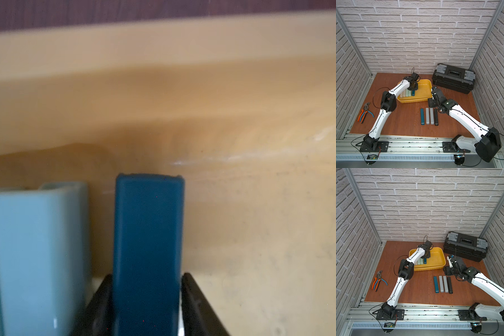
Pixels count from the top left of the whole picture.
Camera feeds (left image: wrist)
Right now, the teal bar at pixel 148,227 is 33 millimeters from the gripper tips.
